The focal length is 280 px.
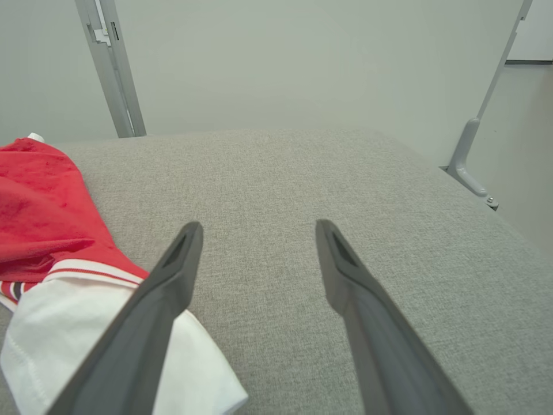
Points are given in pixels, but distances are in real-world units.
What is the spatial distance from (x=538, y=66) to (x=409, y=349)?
4015 mm

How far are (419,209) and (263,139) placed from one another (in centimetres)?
21.9

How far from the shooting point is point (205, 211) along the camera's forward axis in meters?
0.269

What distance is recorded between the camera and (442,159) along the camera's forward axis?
990 millimetres

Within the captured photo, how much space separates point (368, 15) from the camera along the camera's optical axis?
66.5 cm

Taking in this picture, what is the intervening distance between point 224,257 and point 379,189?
0.190m

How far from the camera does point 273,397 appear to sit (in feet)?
0.520

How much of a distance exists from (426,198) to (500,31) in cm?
76.7

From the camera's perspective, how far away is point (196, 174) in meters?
0.320

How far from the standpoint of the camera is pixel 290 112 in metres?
0.755

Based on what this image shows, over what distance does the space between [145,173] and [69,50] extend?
0.470 metres

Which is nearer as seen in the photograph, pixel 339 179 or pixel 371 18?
pixel 339 179

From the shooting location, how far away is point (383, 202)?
30.4cm

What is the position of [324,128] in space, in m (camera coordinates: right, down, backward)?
(0.076, -0.126, -0.462)

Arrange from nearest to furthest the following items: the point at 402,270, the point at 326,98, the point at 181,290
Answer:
the point at 181,290 → the point at 402,270 → the point at 326,98

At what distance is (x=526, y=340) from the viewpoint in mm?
198

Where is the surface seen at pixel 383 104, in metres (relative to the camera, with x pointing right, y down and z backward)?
(0.293, -0.284, -0.809)

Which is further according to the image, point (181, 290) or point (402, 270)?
point (402, 270)

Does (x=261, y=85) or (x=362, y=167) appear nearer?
(x=362, y=167)

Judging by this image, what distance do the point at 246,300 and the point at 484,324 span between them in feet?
0.539

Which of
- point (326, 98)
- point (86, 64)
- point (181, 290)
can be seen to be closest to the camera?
point (181, 290)

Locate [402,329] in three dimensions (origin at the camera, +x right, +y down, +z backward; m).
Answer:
(0.029, 0.029, -0.070)

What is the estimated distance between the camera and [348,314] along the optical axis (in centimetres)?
8.2
